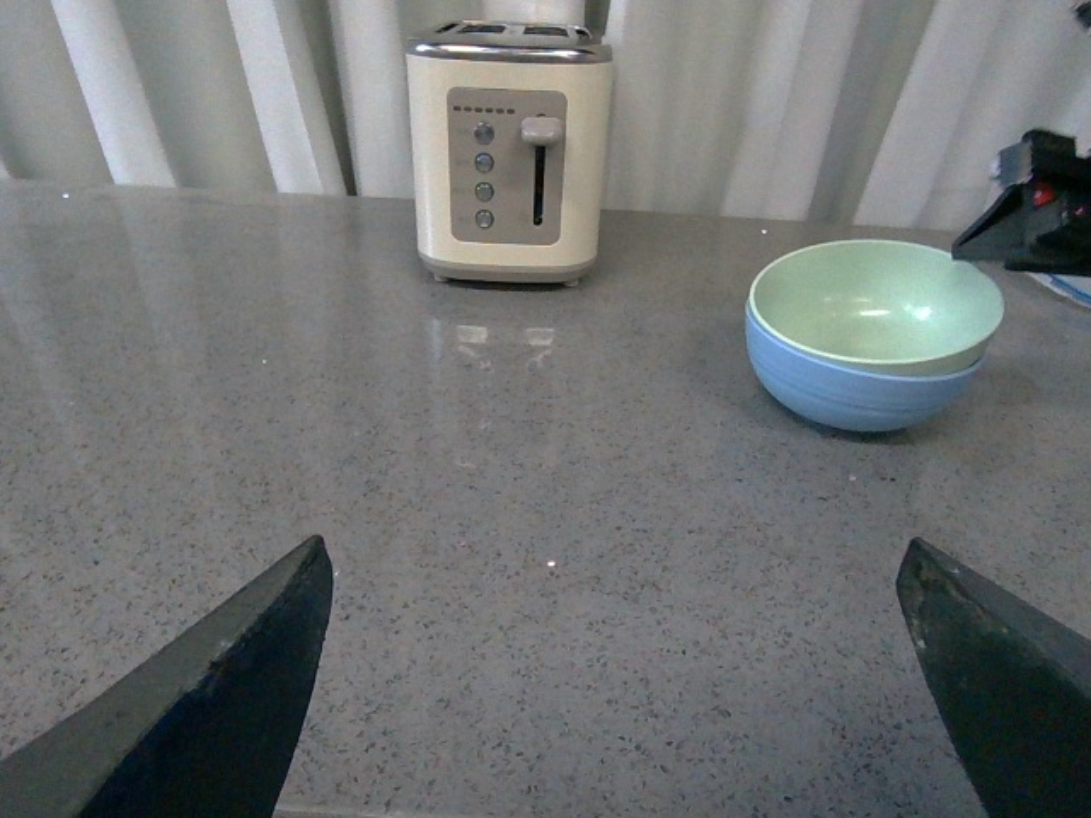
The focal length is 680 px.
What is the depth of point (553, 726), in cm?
24.3
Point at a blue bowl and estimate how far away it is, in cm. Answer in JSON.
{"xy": [836, 396], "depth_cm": 37.6}
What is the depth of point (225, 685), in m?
0.072
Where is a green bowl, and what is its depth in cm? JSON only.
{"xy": [892, 307], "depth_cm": 45.5}
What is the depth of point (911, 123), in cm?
72.9
